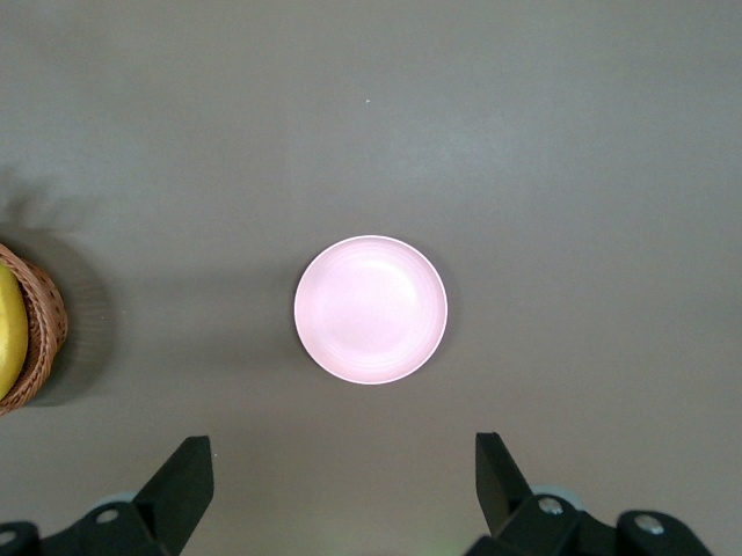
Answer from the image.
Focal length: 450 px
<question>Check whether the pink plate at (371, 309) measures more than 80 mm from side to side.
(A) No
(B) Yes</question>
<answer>(B)</answer>
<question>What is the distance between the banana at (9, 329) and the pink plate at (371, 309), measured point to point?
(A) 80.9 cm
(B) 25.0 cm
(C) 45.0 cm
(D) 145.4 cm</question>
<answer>(C)</answer>
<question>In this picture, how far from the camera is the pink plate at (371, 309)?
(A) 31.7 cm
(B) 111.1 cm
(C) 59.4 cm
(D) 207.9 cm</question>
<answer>(C)</answer>
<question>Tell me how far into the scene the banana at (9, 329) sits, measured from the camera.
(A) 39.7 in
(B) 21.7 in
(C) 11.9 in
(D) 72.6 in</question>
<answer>(B)</answer>
